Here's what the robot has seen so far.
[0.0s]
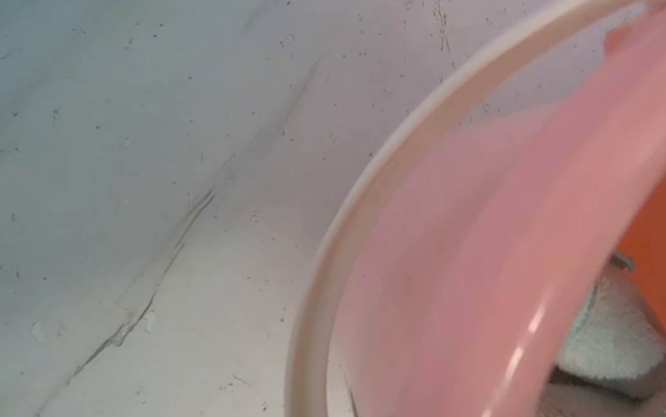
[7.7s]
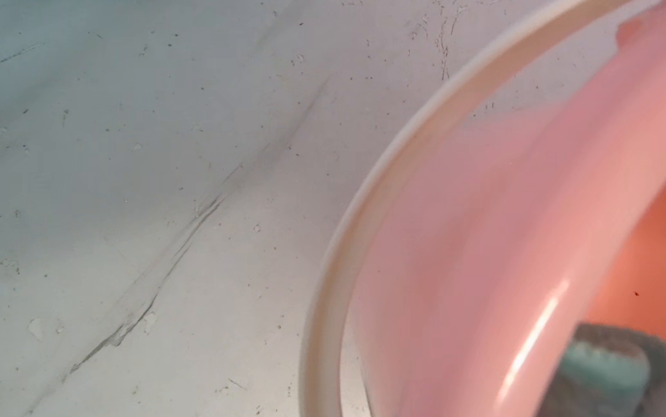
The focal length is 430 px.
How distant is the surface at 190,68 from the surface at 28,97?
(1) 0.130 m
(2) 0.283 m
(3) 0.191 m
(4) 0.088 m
4
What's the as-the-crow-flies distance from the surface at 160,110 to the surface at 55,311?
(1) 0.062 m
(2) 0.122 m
2
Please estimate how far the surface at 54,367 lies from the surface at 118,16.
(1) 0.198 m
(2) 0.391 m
1
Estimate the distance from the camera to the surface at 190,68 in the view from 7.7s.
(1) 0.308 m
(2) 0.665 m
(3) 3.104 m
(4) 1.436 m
1
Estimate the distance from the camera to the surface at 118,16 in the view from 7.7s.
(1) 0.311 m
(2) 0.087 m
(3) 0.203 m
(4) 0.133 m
1
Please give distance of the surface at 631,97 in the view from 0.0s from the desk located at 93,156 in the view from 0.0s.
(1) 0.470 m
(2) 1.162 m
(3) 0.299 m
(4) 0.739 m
3
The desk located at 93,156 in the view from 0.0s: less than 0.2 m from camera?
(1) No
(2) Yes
1
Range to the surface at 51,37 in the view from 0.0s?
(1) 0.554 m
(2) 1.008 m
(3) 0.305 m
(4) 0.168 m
3
